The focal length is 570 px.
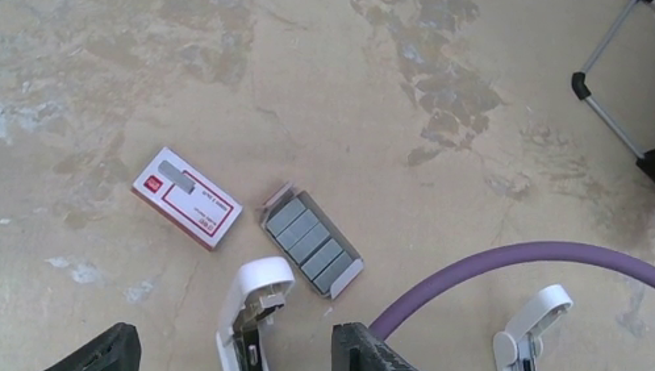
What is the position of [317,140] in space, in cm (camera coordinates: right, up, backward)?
(-0.9, 3.4, -44.3)

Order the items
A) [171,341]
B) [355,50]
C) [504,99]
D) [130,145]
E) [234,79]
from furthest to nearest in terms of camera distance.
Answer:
[504,99] → [355,50] → [234,79] → [130,145] → [171,341]

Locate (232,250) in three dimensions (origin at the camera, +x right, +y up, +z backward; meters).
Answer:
(-0.068, -0.046, -0.395)

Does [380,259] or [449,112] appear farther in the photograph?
[449,112]

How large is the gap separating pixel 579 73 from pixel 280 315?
14.52 inches

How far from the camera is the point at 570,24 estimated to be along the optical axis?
0.578 meters

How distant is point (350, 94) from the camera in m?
0.465

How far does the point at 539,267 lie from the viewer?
19.40 inches

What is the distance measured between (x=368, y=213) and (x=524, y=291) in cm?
15.2

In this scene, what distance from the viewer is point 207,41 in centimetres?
42.9

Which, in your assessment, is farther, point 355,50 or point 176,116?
point 355,50

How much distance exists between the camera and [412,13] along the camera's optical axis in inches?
20.05

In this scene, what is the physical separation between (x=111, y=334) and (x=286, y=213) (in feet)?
0.947

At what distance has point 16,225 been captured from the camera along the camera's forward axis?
0.345 meters

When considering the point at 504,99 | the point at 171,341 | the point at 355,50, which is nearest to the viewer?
the point at 171,341

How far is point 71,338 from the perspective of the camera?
1.114 feet

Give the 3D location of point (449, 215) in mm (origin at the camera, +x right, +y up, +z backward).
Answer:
(97, -25, -472)

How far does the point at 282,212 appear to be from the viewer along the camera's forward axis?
16.12 inches

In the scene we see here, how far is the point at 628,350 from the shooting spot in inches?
19.96

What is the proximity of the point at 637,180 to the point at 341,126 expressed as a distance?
30.2 centimetres

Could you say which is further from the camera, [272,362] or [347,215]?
[347,215]

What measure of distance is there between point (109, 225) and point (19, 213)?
0.057 m

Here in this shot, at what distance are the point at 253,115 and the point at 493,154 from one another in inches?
8.41
